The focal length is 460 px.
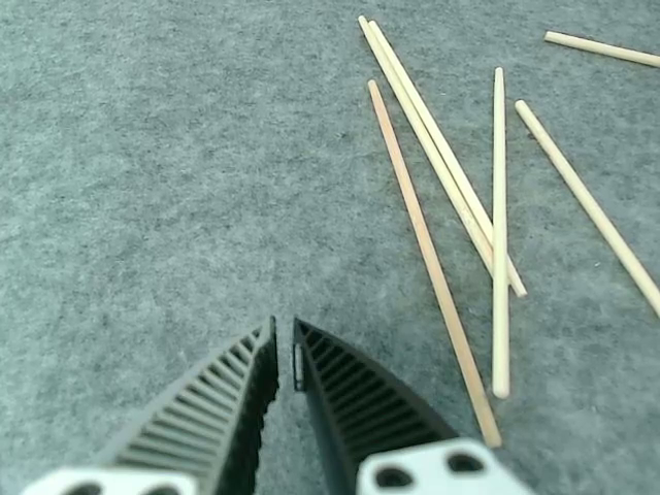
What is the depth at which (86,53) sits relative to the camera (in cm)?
27.1

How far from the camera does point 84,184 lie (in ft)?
0.73

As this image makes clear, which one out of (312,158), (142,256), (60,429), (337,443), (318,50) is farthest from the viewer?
(318,50)

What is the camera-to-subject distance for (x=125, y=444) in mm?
81

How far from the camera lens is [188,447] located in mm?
82

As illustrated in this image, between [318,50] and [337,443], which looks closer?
[337,443]

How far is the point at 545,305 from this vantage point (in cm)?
19.6

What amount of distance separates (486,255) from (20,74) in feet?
0.88

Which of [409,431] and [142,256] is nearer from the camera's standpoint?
[409,431]

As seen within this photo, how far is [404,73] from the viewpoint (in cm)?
26.6

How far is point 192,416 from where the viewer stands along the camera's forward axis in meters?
0.09

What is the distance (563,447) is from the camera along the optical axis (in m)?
0.17

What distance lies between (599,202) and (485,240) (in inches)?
2.58

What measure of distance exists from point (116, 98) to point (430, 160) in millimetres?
171

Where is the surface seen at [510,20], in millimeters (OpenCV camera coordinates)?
(118, -147, 301)

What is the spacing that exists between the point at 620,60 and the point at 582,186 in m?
0.12

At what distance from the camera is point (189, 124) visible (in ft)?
0.80

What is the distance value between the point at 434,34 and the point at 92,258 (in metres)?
0.23

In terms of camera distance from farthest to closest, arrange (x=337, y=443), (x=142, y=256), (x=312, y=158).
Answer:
(x=312, y=158) → (x=142, y=256) → (x=337, y=443)

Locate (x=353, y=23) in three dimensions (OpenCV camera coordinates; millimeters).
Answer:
(16, -142, 294)

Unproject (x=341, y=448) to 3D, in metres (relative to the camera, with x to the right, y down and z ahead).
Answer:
(0.002, 0.035, 0.082)

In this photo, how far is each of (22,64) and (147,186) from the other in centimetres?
12.4

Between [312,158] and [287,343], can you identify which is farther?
[312,158]
